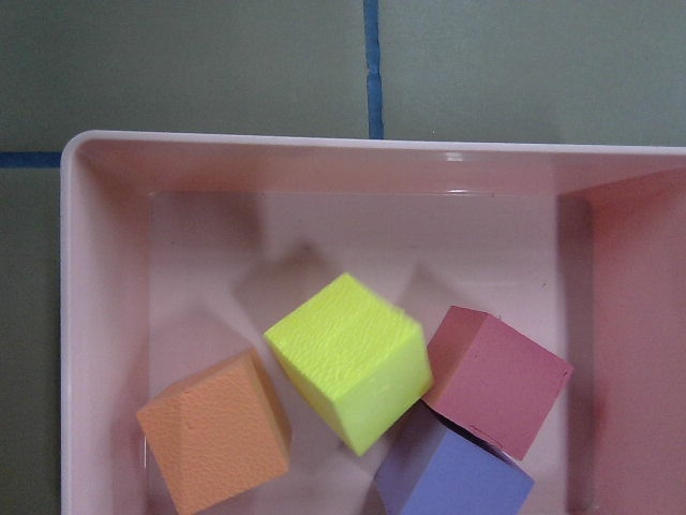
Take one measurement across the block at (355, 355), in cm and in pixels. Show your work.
Physical size ~ 8.3 cm
Edge pixels: (305, 302), (406, 409)
Size in the image = sqrt((406 - 305)**2 + (409 - 302)**2) = 147 px
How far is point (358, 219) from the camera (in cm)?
33.3
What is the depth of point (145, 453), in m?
0.310
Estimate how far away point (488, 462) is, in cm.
28.1
